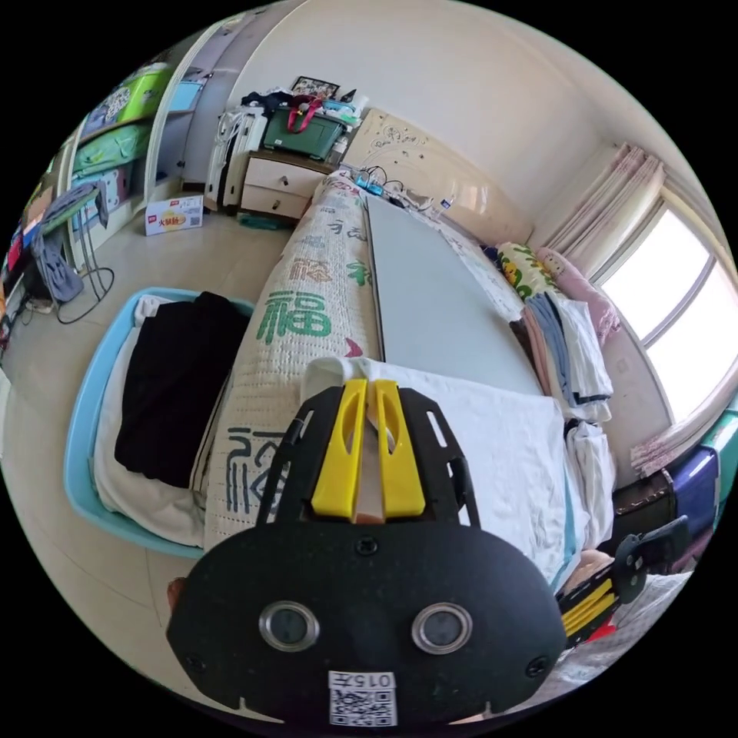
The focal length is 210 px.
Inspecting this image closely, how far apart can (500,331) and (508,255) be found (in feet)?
4.703

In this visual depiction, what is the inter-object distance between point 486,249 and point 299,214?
1.646 m

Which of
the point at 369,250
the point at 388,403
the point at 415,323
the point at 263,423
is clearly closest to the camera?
the point at 388,403

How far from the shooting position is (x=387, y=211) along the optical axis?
88.5cm

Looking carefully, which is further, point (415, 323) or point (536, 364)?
point (536, 364)

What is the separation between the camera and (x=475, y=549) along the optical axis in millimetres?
42

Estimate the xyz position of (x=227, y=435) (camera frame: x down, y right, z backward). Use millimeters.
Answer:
(60, -146, -181)

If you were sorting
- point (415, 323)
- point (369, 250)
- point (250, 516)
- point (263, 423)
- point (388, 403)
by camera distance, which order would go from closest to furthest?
point (388, 403)
point (250, 516)
point (263, 423)
point (415, 323)
point (369, 250)

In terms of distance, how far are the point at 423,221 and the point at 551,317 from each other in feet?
3.409

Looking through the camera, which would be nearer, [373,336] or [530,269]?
[373,336]

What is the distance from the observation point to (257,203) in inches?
43.08

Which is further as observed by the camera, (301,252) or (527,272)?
(527,272)

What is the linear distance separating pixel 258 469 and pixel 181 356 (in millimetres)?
344

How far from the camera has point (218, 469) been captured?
162 millimetres

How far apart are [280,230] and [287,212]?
16.3 cm

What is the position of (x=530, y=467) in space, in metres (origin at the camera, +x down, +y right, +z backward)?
(0.154, 0.264, -0.282)

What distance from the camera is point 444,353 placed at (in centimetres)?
35.8

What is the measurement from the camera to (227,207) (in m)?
1.136

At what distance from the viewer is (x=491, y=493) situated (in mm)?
219

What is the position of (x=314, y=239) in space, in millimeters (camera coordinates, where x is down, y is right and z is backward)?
(-332, -142, -454)

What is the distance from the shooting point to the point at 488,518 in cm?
19.7

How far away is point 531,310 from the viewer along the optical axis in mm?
623

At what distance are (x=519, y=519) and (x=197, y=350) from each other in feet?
2.071
